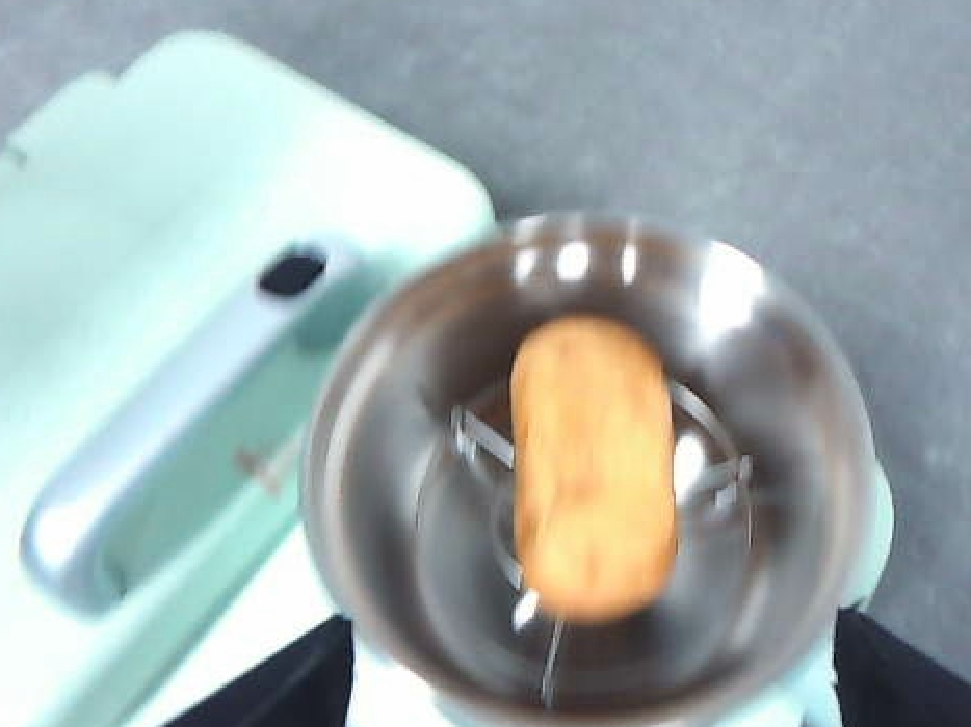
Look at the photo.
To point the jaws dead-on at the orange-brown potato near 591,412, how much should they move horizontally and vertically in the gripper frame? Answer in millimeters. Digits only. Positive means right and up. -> (-1, -21)
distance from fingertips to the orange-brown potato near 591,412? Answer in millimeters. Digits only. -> 143
